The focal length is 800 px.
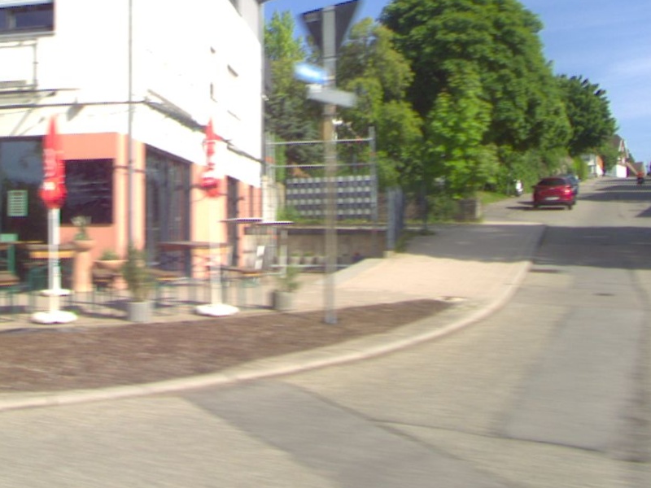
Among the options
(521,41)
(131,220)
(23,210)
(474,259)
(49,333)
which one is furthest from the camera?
(521,41)

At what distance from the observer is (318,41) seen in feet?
30.1

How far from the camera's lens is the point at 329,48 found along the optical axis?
29.6 feet

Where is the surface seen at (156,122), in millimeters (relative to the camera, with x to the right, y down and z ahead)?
(-3109, -2156, 14386)

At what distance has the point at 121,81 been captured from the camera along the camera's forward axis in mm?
12460

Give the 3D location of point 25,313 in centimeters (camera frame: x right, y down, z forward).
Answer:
(-342, 78, 874)

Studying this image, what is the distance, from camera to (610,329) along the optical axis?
9.69 m

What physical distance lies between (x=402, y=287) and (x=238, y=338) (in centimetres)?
476

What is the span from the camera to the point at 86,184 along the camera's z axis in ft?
40.7

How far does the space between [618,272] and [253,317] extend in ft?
26.8

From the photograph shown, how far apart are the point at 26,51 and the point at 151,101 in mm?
2449

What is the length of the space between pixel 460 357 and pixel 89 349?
352 cm

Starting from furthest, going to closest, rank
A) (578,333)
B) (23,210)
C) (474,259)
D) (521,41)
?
(521,41)
(23,210)
(474,259)
(578,333)

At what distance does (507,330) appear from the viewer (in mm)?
9407

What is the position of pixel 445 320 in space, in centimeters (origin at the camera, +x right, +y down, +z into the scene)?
(133, 83, 975)

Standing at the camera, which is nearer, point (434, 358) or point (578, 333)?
point (434, 358)

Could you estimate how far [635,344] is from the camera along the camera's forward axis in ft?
29.1

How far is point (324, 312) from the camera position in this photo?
9729mm

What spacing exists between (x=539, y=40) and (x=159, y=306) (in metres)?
32.8

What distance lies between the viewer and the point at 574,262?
17.0m

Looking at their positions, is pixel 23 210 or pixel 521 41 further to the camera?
pixel 521 41

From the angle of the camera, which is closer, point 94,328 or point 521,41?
point 94,328

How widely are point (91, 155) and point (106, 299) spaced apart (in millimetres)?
2859
